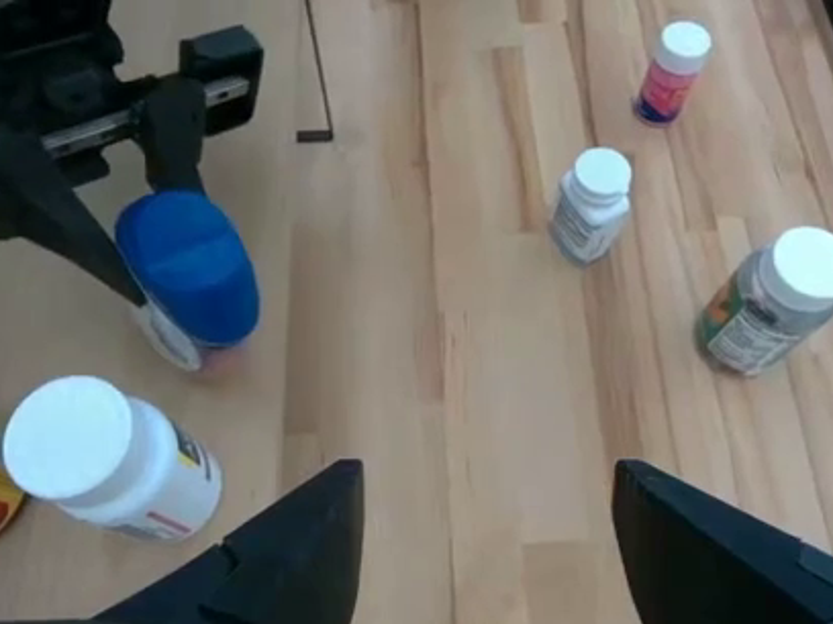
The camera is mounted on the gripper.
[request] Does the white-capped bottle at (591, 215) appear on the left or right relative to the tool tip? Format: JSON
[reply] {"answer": "right"}
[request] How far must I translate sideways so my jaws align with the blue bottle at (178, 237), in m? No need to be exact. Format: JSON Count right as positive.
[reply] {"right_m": -0.11}
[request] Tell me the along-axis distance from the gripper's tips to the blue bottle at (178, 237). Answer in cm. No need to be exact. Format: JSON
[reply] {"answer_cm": 15}
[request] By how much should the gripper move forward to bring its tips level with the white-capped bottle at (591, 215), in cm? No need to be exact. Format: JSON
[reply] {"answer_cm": 38}
